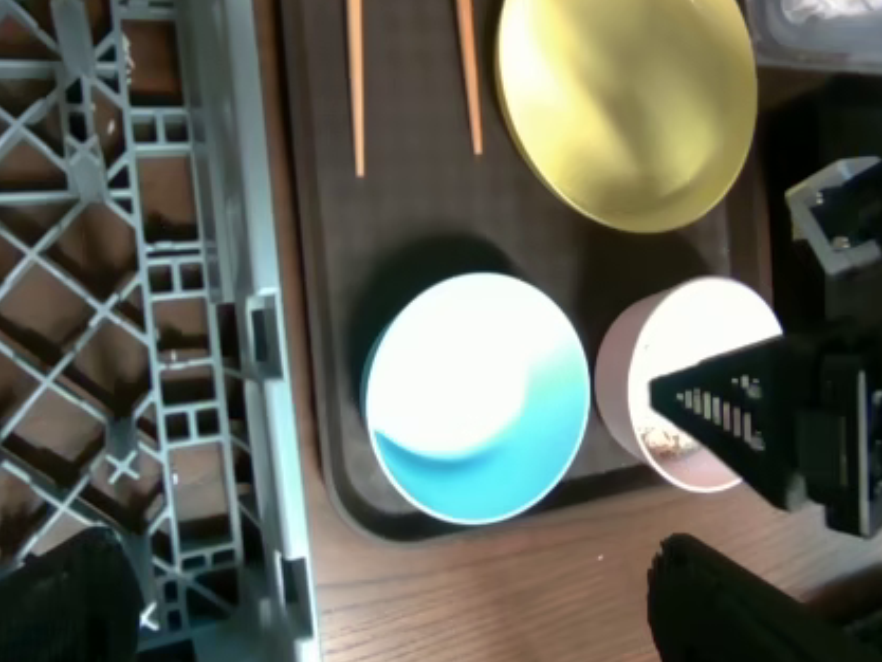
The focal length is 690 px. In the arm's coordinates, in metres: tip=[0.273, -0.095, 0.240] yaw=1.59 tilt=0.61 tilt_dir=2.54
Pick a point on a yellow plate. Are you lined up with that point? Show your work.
Yellow plate: pixel (627, 62)
Spot straight below the gripper: (193, 411)
Error right in the image ≈ 0.247 m
Error up in the image ≈ 0.201 m
Image right, in the arm's axes = (cos(yaw), sin(yaw)) = (cos(1.59), sin(1.59)) = (-0.019, 1.000)
Image up, in the arm's axes = (-sin(yaw), cos(yaw)) = (-1.000, -0.019)
Move = error right · image right + error up · image up = 0.247 · (-0.019, 1.000) + 0.201 · (-1.000, -0.019) = (-0.206, 0.243) m
New position = tip + move = (0.273, -0.095) + (-0.206, 0.243) = (0.067, 0.148) m
Length of the move = √((-0.206)² + 0.243²) = 0.319 m
Lined up (within 0.02 m)? 0.319 ≥ 0.02, so no
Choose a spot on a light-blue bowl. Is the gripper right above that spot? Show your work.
Light-blue bowl: pixel (476, 390)
Spot straight below the gripper: (193, 411)
Error right in the image ≈ 0.149 m
Error up in the image ≈ 0.007 m
Image right, in the arm's axes = (cos(yaw), sin(yaw)) = (cos(1.59), sin(1.59)) = (-0.019, 1.000)
Image up, in the arm's axes = (-sin(yaw), cos(yaw)) = (-1.000, -0.019)
Move = error right · image right + error up · image up = 0.149 · (-0.019, 1.000) + 0.007 · (-1.000, -0.019) = (-0.010, 0.149) m
New position = tip + move = (0.273, -0.095) + (-0.010, 0.149) = (0.263, 0.054) m
Length of the move = √((-0.010)² + 0.149²) = 0.149 m
Lined up (within 0.02 m)? 0.149 ≥ 0.02, so no
